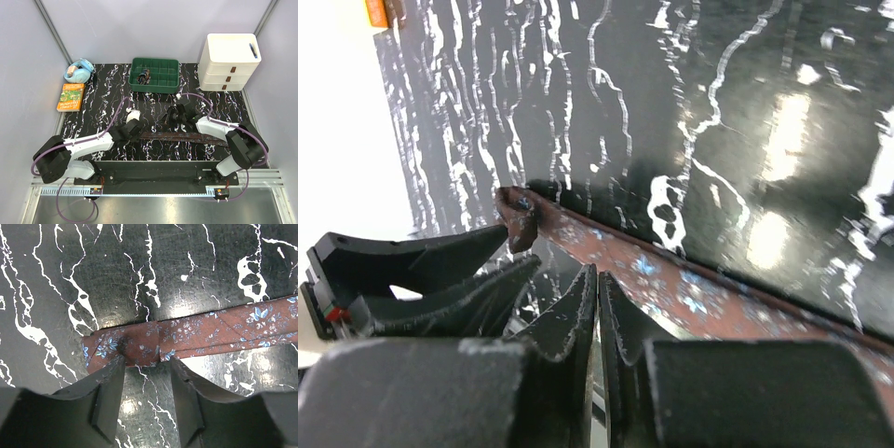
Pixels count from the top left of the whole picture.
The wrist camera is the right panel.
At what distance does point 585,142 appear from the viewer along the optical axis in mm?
245

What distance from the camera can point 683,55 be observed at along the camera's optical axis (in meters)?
0.174

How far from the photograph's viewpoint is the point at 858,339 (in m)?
0.143

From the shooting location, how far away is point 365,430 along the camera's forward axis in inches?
1.16

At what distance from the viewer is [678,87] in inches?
7.12

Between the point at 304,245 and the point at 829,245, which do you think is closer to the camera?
the point at 829,245

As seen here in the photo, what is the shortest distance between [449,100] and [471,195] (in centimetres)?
10.4

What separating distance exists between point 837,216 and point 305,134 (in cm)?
69.0

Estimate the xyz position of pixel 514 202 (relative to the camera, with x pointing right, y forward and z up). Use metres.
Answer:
(-0.073, 0.314, 0.021)

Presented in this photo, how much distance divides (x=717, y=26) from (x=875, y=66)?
0.065 meters

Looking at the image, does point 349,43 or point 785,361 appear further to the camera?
point 349,43

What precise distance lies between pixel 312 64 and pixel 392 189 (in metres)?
0.215

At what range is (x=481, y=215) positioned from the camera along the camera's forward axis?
0.410 metres

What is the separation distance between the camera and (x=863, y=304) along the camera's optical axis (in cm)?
14.6

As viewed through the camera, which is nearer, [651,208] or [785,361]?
[785,361]

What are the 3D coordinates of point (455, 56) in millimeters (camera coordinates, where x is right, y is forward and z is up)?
(-139, 349, 164)

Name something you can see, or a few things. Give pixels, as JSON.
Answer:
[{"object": "tie", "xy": [699, 289]}]

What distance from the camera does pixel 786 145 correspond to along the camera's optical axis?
15.1 centimetres
